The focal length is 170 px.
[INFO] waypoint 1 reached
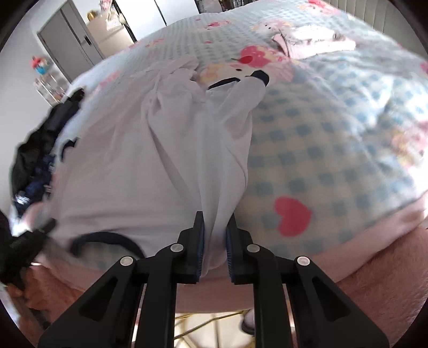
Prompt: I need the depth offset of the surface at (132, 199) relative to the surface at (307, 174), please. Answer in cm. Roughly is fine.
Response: 3 cm.

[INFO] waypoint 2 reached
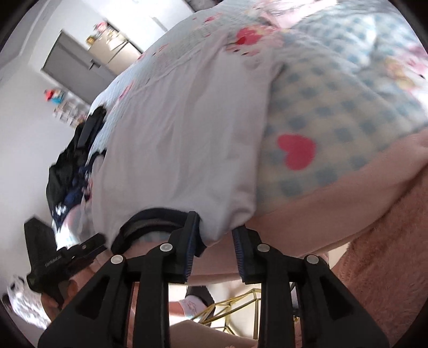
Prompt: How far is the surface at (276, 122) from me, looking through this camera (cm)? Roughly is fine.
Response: 14 cm.

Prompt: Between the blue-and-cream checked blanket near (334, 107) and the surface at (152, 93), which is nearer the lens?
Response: The blue-and-cream checked blanket near (334, 107).

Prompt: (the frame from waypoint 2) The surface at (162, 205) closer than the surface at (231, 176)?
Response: No.

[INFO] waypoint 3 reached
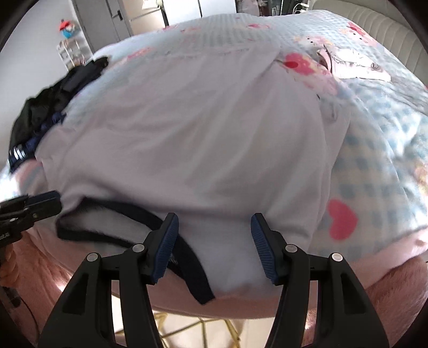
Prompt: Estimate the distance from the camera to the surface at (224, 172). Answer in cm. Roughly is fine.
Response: 13 cm.

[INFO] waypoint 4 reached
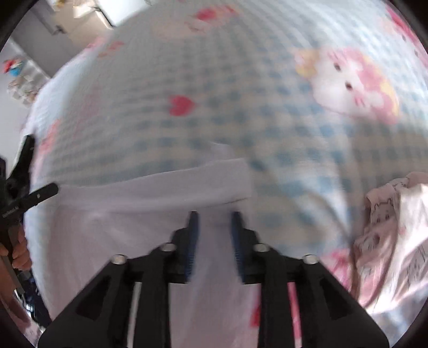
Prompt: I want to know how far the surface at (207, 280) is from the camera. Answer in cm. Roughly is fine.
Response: 14 cm.

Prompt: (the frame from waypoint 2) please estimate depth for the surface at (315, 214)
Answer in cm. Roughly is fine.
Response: 10 cm.

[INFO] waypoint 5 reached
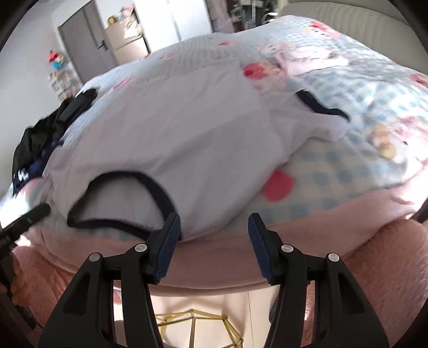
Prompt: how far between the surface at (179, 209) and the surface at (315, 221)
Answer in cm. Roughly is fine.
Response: 12 cm.

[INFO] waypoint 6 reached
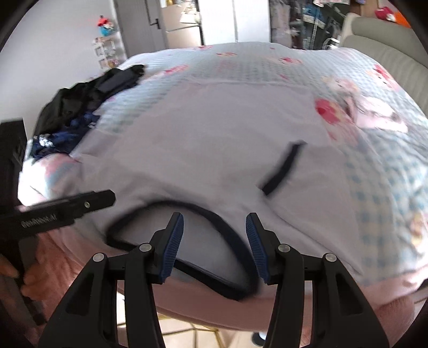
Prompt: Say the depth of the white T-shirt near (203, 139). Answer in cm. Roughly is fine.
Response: 25 cm.

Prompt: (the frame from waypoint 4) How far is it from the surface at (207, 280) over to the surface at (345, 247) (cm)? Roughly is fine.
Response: 14 cm.

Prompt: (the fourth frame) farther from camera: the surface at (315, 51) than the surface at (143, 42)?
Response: No.

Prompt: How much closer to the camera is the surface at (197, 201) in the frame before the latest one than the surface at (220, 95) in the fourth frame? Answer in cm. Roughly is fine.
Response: 7 cm.

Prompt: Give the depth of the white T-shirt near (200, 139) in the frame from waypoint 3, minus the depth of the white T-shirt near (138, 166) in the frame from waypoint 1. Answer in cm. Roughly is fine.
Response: -3 cm.

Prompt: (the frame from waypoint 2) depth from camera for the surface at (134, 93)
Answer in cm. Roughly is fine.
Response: 49 cm.

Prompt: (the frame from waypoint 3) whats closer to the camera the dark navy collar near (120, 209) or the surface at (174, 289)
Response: The surface at (174, 289).

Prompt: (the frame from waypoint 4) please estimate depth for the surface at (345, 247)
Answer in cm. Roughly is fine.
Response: 10 cm.

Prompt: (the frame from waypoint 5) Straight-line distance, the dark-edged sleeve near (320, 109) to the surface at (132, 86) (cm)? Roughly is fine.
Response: 61 cm.

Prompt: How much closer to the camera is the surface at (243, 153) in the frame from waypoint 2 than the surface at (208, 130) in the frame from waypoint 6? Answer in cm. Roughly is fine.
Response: 14 cm.

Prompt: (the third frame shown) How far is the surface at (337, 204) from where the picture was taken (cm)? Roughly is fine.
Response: 11 cm.

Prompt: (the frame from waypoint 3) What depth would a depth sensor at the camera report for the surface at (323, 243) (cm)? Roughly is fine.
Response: 10 cm.

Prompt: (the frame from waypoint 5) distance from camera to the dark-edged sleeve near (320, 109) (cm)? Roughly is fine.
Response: 17 cm.

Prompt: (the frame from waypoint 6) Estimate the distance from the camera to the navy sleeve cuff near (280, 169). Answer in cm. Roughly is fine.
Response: 16 cm.

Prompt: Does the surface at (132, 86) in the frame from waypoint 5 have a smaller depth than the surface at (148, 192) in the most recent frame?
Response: No.

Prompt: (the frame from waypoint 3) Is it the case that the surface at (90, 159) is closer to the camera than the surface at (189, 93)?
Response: Yes.

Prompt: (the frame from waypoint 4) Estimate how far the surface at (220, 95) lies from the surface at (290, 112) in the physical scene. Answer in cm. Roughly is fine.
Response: 10 cm.

